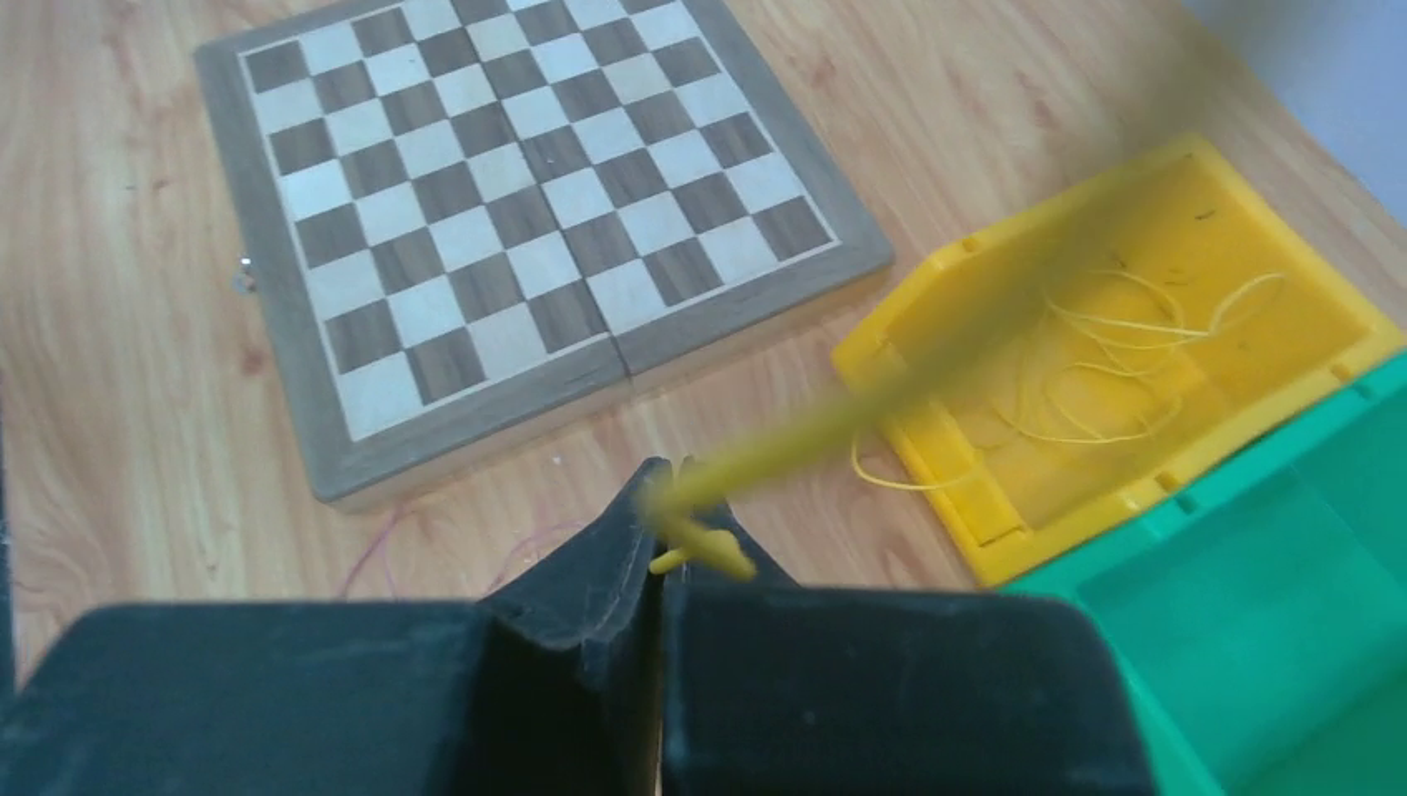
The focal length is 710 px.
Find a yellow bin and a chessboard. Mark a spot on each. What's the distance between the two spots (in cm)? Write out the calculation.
Yellow bin: pixel (1203, 330), depth ≈ 33.6 cm
Chessboard: pixel (545, 198), depth ≈ 35.8 cm
Gap across the image ≈ 32.5 cm
Depth gap = 35.8 - 33.6 = 2.2 cm
Distance = sqrt(gap across the image^2 + depth gap^2) = sqrt(32.5^2 + 2.2^2) = 32.6 cm
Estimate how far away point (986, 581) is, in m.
0.284
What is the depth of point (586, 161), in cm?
36.7
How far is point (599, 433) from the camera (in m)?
0.337
